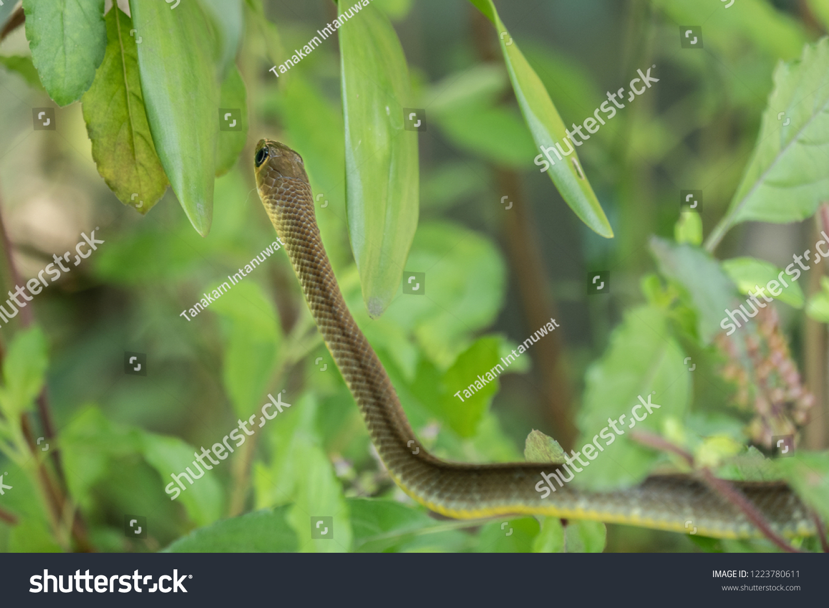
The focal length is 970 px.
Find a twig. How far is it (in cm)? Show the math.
Location: (719, 488)
Edge pixels: (633, 431), (803, 551)
Apparent span = √((803 - 633)² + (551 - 431)²) = 208 px
True span ≈ 7.5 cm
Depth = focal length × true span / apparent span = 970 × 7.5 / 208 = 35.0 cm
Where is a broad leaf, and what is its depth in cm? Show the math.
Location: (122, 122)
Edge pixels: (109, 12), (138, 211)
Apparent span = √((138 - 109)² + (211 - 12)²) = 201 px
True span ≈ 8.0 cm
Depth = focal length × true span / apparent span = 970 × 8.0 / 201 = 38.6 cm
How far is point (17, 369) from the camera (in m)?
0.48
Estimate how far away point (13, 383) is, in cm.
48.2
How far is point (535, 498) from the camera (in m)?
0.39
